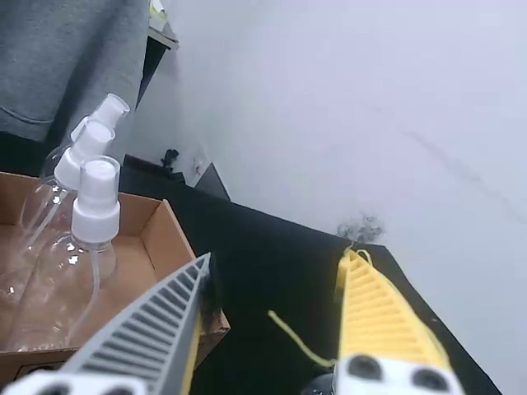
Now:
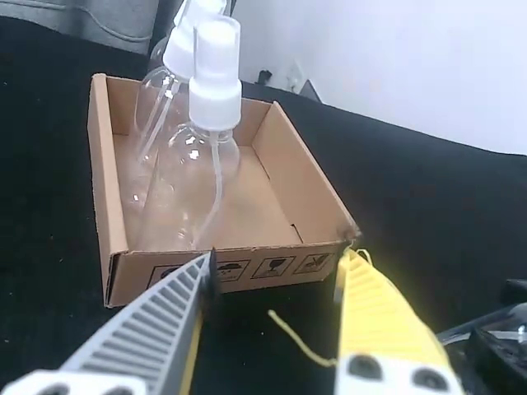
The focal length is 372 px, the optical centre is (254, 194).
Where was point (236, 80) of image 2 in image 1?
[116, 202]
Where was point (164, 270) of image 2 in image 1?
[30, 368]
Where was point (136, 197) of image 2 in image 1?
[12, 290]
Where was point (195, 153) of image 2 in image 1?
[74, 259]
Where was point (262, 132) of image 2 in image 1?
[151, 224]
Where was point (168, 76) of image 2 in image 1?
[57, 186]
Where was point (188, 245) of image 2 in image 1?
[62, 339]
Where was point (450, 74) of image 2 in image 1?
[327, 173]
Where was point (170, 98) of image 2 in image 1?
[57, 203]
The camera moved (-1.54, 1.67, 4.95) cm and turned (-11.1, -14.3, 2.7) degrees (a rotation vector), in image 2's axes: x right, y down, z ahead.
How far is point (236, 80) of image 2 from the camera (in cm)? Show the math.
In image 1: (116, 202)
Lens distortion: small
Without the rotation = (116, 202) rotated by (11.1, 14.3, -2.7) degrees = (213, 135)
Disparity in y = 135 − 80 = 55 px
Pixels from centre = 135 − 194 = -59 px
Depth = (focal length × move down − pixels from centre × move ahead) ÷ disparity = (372 × 1.67 − (-59) × 4.95) ÷ 55 = (621.24 − (-292.05)) ÷ 55 = 913.29 ÷ 55 = 16.6 cm
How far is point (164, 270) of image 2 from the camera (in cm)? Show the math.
In image 1: (30, 368)
Lens distortion: small
Without the rotation = (30, 368) rotated by (11.1, 14.3, -2.7) degrees = (157, 280)
Disparity in y = 280 − 270 = 10 px
Pixels from centre = 280 − 194 = 86 px
Depth = (focal length × move down − pixels from centre × move ahead) ÷ disparity = (372 × 1.67 − 86 × 4.95) ÷ 10 = (621.24 − 425.7) ÷ 10 = 195.54 ÷ 10 = 19.6 cm
